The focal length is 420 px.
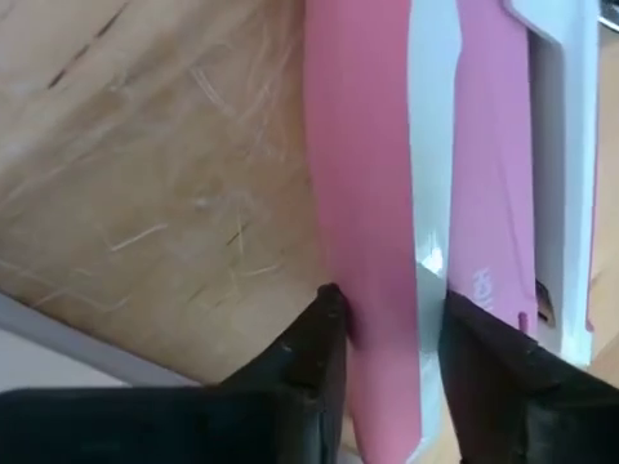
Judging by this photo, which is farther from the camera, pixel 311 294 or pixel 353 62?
pixel 311 294

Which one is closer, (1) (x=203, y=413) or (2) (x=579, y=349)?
(1) (x=203, y=413)

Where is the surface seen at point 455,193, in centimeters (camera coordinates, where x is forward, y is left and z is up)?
(9.1, -3.3, 0.8)

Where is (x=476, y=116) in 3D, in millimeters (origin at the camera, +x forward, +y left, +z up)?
(87, -36, 25)

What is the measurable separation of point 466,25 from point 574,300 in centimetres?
7.8

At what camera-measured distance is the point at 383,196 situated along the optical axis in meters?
0.084

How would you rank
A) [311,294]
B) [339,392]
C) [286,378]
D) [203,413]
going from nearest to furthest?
[203,413] → [286,378] → [339,392] → [311,294]

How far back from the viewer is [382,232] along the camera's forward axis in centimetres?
8.6

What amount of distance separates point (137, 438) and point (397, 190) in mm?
62

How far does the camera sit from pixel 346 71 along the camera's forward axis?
0.080 meters

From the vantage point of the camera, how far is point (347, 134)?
0.084 m

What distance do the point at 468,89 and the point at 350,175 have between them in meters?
0.031

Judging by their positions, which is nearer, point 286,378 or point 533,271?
point 286,378

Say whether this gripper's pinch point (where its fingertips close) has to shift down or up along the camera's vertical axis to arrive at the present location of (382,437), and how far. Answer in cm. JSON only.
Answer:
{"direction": "down", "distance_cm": 3.1}

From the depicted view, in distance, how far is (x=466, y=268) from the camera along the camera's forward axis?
0.097 metres

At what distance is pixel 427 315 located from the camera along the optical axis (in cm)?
9.0

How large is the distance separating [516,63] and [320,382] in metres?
0.078

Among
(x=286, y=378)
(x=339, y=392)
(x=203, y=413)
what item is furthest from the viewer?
(x=339, y=392)

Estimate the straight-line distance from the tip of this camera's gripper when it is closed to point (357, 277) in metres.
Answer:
0.020

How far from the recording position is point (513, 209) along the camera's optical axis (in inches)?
3.80

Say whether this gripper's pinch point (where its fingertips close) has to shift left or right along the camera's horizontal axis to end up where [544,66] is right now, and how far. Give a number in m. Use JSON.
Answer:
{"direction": "right", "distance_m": 0.036}

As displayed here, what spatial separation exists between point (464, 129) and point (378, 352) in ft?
0.175

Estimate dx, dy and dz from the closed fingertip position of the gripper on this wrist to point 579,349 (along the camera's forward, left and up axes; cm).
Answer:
(0.6, -6.0, -1.4)

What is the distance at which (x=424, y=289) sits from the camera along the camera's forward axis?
88 millimetres

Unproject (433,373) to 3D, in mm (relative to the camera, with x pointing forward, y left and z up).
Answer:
(96, -29, -33)

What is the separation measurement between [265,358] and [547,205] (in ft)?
0.266

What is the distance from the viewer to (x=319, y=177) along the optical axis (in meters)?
0.094
